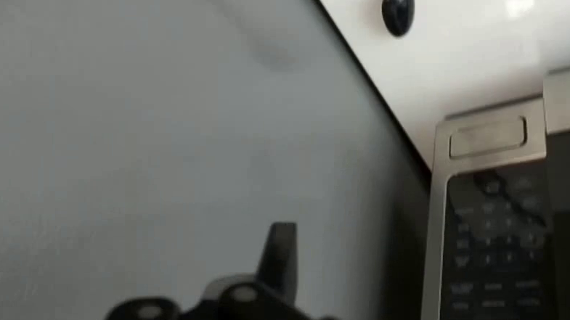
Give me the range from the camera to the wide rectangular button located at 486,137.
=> About 44.9 cm.
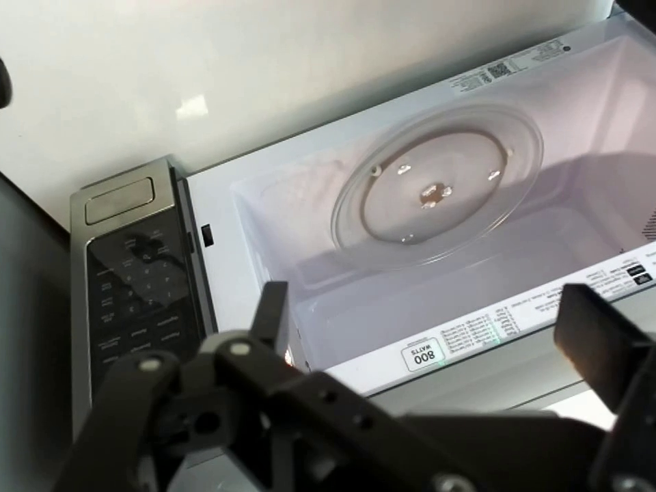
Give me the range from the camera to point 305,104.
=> About 50.8 cm.
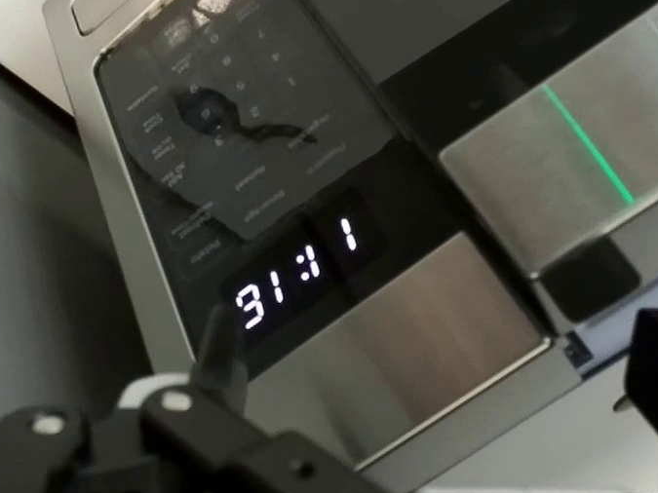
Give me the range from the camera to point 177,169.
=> About 25.0 cm.
